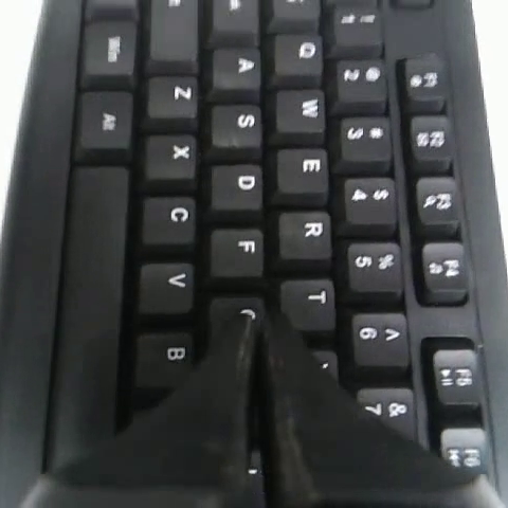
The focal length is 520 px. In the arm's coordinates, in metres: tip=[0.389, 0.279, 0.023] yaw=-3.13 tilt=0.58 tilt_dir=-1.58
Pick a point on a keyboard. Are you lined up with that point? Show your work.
Keyboard: pixel (227, 158)
Where the gripper would land: (255, 375)
Gap right in the picture ≈ -0.008 m
Gap up in the picture ≈ 0.061 m
Picture right, in the arm's axes = (cos(yaw), sin(yaw)) = (cos(-3.13), sin(-3.13)) = (-1.000, -0.012)
Picture up, in the arm's axes = (-sin(yaw), cos(yaw)) = (0.012, -1.000)
Move = gap right · picture right + gap up · picture up = -0.008 · (-1.000, -0.012) + 0.061 · (0.012, -1.000) = (0.009, -0.061) m
Target = tip + move = (0.389, 0.279) + (0.009, -0.061) = (0.398, 0.218) m
Length of the move = √(0.009² + (-0.061)²) = 0.062 m
Lined up (within 0.02 m)? 0.062 ≥ 0.02, so no
